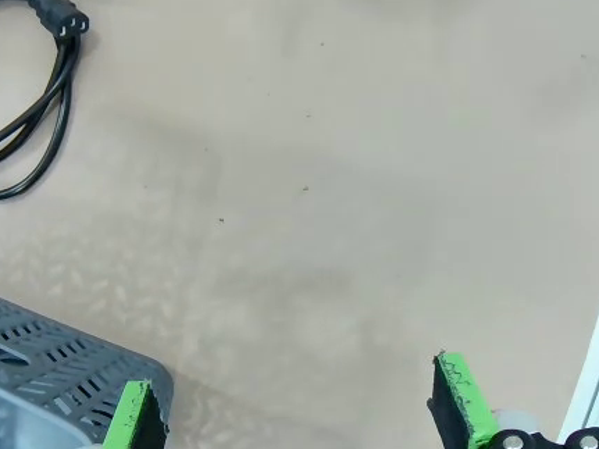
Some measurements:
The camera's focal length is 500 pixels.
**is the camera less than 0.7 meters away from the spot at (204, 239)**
yep

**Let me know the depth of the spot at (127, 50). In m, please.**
~0.301 meters

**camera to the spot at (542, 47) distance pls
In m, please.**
~0.288 meters

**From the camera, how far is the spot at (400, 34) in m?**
~0.292 meters

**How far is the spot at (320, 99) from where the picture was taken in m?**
~0.295 meters

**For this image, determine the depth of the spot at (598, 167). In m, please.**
~0.287 meters

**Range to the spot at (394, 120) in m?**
~0.294 meters

